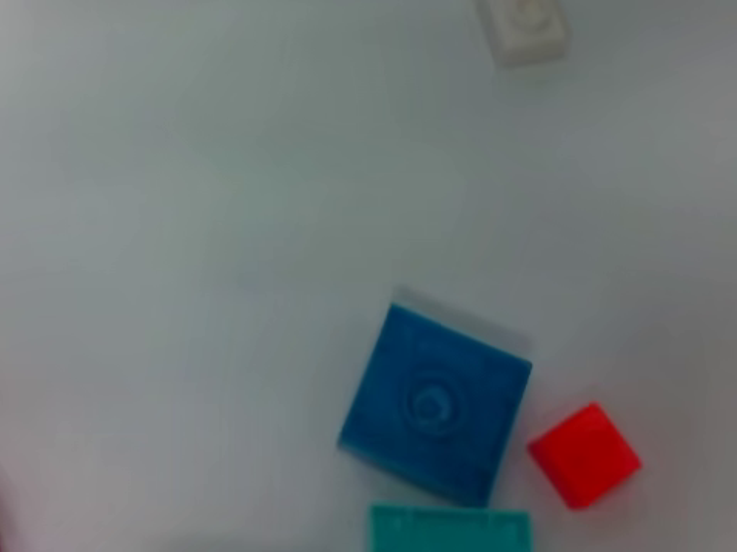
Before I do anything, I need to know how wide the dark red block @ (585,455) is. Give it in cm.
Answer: 1.7 cm
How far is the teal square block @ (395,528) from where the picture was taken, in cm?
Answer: 18.6 cm
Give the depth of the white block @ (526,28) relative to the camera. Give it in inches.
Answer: 9.3 in
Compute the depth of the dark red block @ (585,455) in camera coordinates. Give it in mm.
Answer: 193 mm
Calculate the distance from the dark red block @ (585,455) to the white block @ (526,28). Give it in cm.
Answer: 10.5 cm
